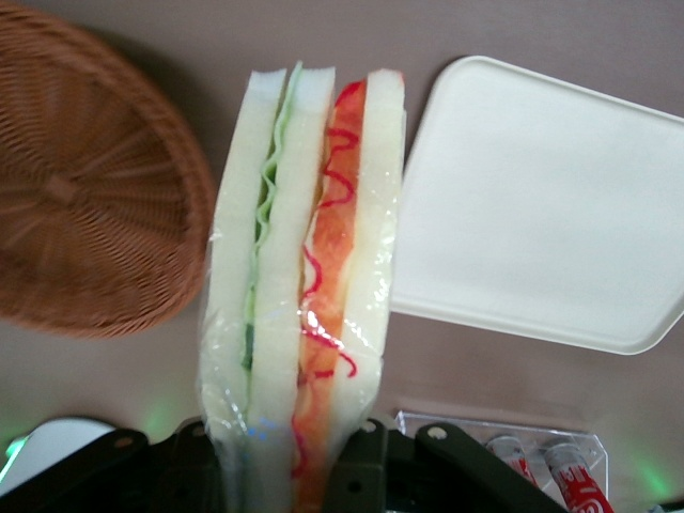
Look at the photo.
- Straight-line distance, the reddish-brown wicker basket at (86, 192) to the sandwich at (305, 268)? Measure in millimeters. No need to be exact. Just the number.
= 358
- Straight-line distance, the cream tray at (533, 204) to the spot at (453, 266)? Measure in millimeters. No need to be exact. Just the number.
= 101
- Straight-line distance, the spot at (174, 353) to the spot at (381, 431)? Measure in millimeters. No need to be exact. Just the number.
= 450
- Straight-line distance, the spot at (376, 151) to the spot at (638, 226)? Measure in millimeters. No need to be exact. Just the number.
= 432
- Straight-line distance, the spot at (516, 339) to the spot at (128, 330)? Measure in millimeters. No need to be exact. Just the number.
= 439
